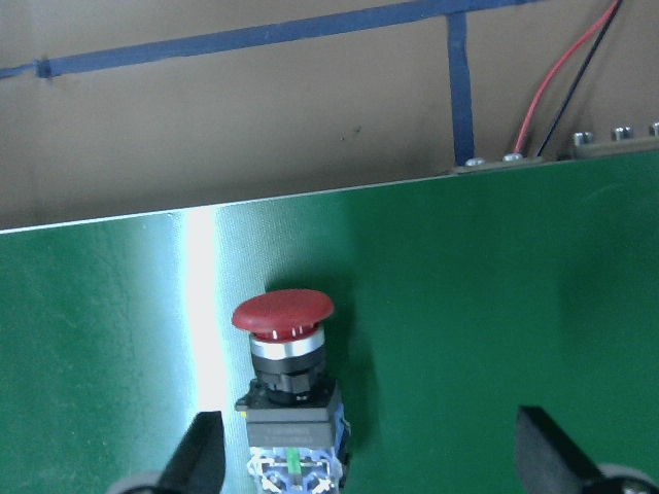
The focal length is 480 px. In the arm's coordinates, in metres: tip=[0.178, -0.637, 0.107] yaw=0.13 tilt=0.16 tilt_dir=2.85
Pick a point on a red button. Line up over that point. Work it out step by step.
Red button: at (280, 316)
Going straight down, the gripper lands at: (374, 377)
Gap right in the picture ≈ -0.033 m
Gap up in the picture ≈ 0.032 m
Picture right, in the arm's axes = (cos(yaw), sin(yaw)) = (cos(0.13), sin(0.13)) = (0.992, 0.130)
Picture up, in the arm's axes = (-sin(yaw), cos(yaw)) = (-0.130, 0.992)
Move = gap right × picture right + gap up × picture up = -0.033 × (0.992, 0.130) + 0.032 × (-0.130, 0.992) = (-0.037, 0.027) m
Goal = tip + move = (0.178, -0.637) + (-0.037, 0.027) = (0.141, -0.610) m
Length of the move = √((-0.037)² + 0.027²) = 0.046 m
Lined up to begin with (within 0.02 m)? 0.046 ≥ 0.02, so no
